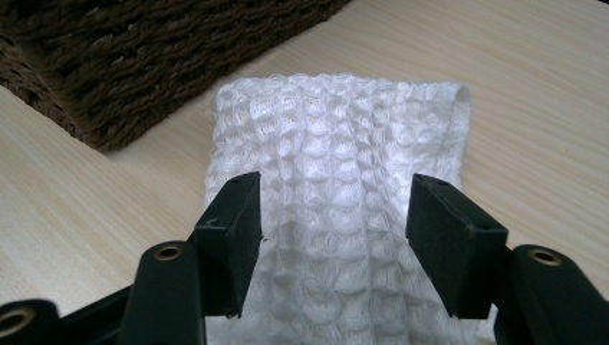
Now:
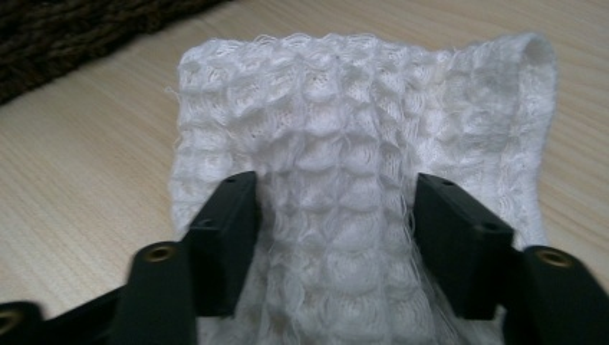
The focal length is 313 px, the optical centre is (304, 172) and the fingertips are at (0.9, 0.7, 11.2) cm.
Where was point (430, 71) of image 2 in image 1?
[392, 95]
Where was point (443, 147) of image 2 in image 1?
[401, 149]
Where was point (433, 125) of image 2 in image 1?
[395, 132]
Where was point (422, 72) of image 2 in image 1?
[387, 96]
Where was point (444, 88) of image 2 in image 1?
[404, 108]
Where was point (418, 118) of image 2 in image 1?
[385, 127]
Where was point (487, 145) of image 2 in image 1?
[430, 151]
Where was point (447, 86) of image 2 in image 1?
[406, 107]
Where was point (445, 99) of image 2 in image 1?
[404, 116]
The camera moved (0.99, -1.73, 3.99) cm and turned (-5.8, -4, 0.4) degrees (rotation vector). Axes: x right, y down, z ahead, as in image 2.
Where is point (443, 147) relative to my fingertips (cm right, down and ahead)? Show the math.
Match in image 1: (401, 149)
Lens distortion: small
Without the rotation = (401, 149) rotated by (5.8, 4, -0.4) degrees = (427, 115)
Shift in y = 115 − 147 = -32 px
Pixels from centre = 115 − 172 = -57 px
Depth = (focal length × move down − pixels from centre × move ahead) / shift = (313 × (-1.73) − (-57) × 3.99) / (-32) = (-541.49 − (-227.43)) / (-32) = -314.06 / (-32) = 9.8 cm
Right of the camera = (x − centre x) × depth / focal length = (443 − 304) × 9.8 / 313 = 4.4 cm
Down from the camera = (y − centre y) × depth / focal length = (147 − 172) × 9.8 / 313 = -0.8 cm
Offset = (right, down, depth) − fingertips = (4.4, -0.8, 9.8) − (0.9, 0.7, 11.2) = (3.5, -1.5, -1.4) cm
Between the fingers? no
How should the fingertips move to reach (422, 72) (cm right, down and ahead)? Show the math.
Match in image 1: (387, 96)
Lens distortion: small, but there's too little parallax to triangulate reliably
Estimated depth ≈ 10.9 cm
Right of the camera = (x − centre x) × depth / focal length = (422 − 304) × 10.9 / 313 = 4.1 cm
Down from the camera = (y − centre y) × depth / focal length = (72 − 172) × 10.9 / 313 = -3.5 cm
Offset = (right, down, depth) − fingertips = (4.1, -3.5, 10.9) − (0.9, 0.7, 11.2) = (3.2, -4.2, -0.3) cm
Between the fingers? no
